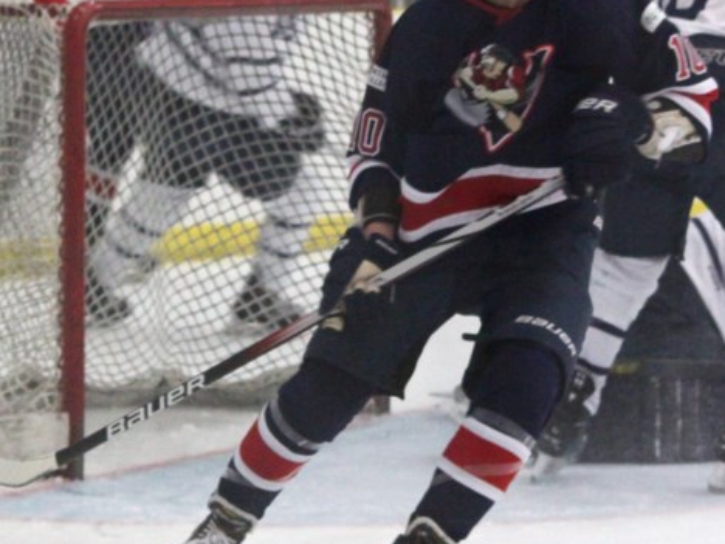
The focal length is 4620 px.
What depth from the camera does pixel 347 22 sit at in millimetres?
10463

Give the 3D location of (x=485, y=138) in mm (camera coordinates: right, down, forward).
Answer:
(167, -180, 6250)

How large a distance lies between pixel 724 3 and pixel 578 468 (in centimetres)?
91

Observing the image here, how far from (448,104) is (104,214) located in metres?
3.33

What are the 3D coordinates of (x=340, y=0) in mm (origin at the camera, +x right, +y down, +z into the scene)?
(-46, -553, 9416)

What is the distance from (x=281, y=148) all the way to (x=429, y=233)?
12.4 feet

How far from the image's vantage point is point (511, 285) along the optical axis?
6139 millimetres

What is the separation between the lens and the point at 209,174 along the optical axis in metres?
10.00

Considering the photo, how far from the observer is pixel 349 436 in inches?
353

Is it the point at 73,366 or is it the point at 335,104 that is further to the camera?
the point at 335,104

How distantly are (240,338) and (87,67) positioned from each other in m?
1.09

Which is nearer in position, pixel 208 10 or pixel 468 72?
pixel 468 72

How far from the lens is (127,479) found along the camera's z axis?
8118mm

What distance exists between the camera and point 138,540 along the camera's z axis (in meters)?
7.24

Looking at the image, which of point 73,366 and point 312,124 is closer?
point 73,366

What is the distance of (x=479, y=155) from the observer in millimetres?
6258

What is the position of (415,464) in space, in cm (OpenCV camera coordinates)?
(10, 35, 844)

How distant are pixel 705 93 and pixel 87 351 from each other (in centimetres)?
311

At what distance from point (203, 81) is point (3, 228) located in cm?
153

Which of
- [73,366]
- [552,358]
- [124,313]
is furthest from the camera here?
[124,313]

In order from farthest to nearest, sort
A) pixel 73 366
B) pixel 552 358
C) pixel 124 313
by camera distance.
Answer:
pixel 124 313, pixel 73 366, pixel 552 358

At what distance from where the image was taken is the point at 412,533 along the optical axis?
19.7 feet

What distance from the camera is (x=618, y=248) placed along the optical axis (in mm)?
8072
